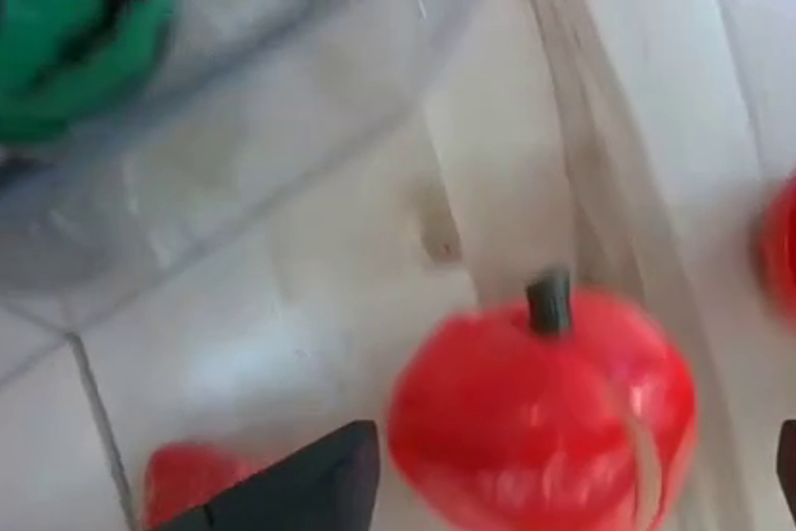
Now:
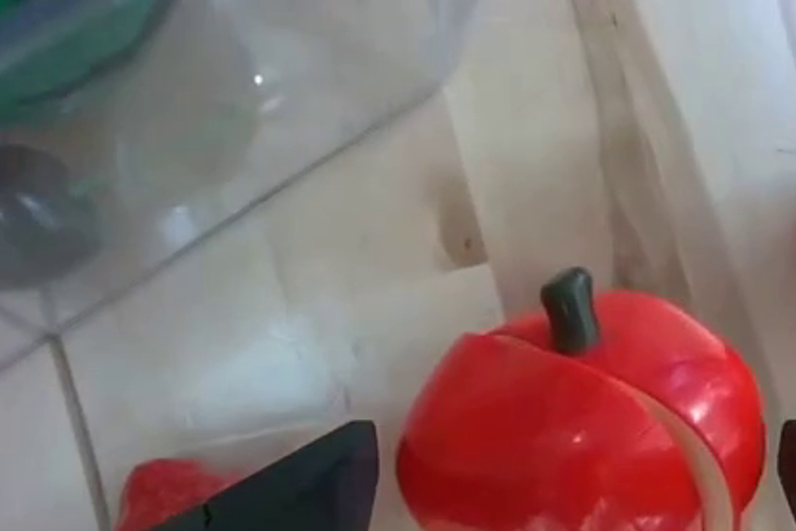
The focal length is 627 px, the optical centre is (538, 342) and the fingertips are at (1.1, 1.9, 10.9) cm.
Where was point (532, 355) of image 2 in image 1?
[508, 344]
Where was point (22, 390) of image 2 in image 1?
[45, 383]
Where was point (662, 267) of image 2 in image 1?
[618, 261]
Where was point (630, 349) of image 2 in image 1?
[590, 342]
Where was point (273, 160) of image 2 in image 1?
[271, 173]
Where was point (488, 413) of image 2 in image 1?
[473, 398]
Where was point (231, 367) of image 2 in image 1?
[235, 356]
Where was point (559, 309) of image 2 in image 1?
[540, 305]
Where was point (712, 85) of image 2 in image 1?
[665, 99]
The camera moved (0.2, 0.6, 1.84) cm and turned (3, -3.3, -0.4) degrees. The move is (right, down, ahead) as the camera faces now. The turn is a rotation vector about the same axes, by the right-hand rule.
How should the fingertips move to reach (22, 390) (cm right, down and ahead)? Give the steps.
In image 1: (45, 383)
Lens distortion: small
Without the rotation = (45, 383) rotated by (-3, 3.3, 0.4) degrees = (99, 411)
Parallax in x = 99 - 22 = 77 px
Pixels from centre = 99 - 538 = -439 px
Depth = (focal length * move right - pixels from centre * move ahead) / parallax = (627 * 0.2 - (-439) * 1.84) / 77 = (125.4 - (-807.76)) / 77 = 933.16 / 77 = 12.1 cm
Right of the camera = (x - centre x) * depth / focal length = (22 - 538) * 12.1 / 627 = -10.0 cm
Down from the camera = (y - centre y) * depth / focal length = (390 - 342) * 12.1 / 627 = 0.9 cm
From the fingertips = (right, down, depth) - fingertips = (-10.0, 0.9, 12.1) - (1.1, 1.9, 10.9) = (-11.1, -1.0, 1.2) cm
If I closed now, would that point be between the fingertips? no
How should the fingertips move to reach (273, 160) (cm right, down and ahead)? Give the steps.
In image 1: (271, 173)
Lens distortion: small
Without the rotation = (271, 173) rotated by (-3, 3.3, 0.4) degrees = (317, 209)
Parallax in y = 209 - 160 = 49 px
Pixels from centre = 209 - 342 = -133 px
Depth = (focal length * move down - pixels from centre * move ahead) / parallax = (627 * 0.6 - (-133) * 1.84) / 49 = (376.2 - (-244.72)) / 49 = 620.92 / 49 = 12.7 cm
Right of the camera = (x - centre x) * depth / focal length = (273 - 538) * 12.7 / 627 = -5.4 cm
Down from the camera = (y - centre y) * depth / focal length = (160 - 342) * 12.7 / 627 = -3.7 cm
From the fingertips = (right, down, depth) - fingertips = (-5.4, -3.7, 12.7) - (1.1, 1.9, 10.9) = (-6.5, -5.6, 1.8) cm
If I closed now, would that point be between the fingertips? no
